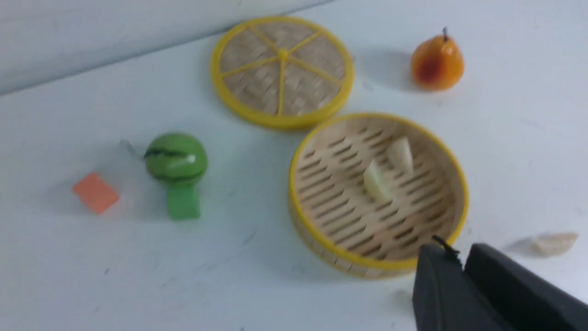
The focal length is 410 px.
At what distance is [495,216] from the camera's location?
58.3 cm

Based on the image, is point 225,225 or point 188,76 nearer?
point 225,225

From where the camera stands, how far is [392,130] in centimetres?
57.9

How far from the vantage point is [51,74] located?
63.9 cm

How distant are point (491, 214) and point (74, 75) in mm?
664

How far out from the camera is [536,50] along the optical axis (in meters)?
0.746

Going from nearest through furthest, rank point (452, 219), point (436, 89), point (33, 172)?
point (452, 219), point (33, 172), point (436, 89)

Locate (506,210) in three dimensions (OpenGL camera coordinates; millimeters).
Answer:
(297, -57, -589)

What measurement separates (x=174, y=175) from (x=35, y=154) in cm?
23.8

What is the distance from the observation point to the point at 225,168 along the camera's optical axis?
0.598 m

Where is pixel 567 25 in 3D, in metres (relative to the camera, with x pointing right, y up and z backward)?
(0.511, 0.273, -0.783)

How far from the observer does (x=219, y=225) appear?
556 mm

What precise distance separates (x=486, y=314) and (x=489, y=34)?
0.799 m

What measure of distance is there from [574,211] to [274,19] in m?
0.550

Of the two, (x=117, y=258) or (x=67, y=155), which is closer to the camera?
(x=117, y=258)

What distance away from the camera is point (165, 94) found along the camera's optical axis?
65.4 centimetres

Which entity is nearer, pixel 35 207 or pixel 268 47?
pixel 35 207

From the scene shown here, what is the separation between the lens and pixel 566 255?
0.560 metres

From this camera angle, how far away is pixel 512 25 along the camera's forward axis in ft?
2.544

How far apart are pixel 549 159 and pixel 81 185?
671 millimetres

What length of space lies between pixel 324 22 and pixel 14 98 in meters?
0.520

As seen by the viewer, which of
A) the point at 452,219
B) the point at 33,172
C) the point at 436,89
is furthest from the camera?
the point at 436,89

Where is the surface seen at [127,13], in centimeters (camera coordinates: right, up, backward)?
(-24.6, 23.0, -60.8)
